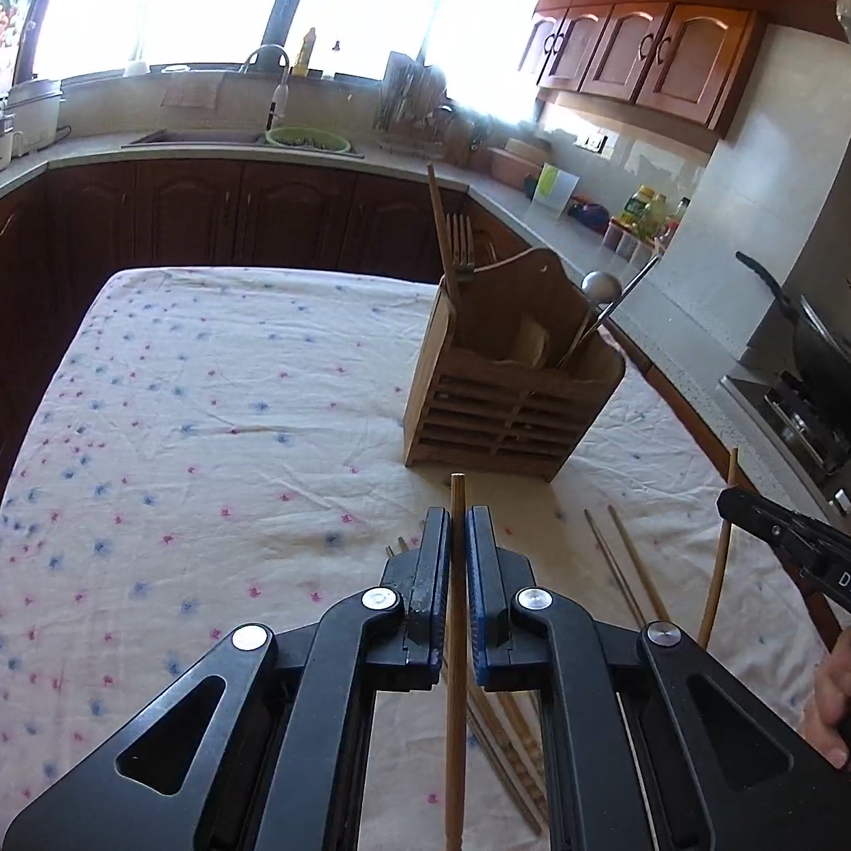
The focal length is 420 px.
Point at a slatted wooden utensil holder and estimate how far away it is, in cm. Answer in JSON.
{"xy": [482, 406], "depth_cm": 31.4}
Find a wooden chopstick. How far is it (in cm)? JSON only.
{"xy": [709, 606], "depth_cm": 19.3}
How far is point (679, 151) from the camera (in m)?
1.06
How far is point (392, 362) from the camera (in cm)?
44.5
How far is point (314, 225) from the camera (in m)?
1.18
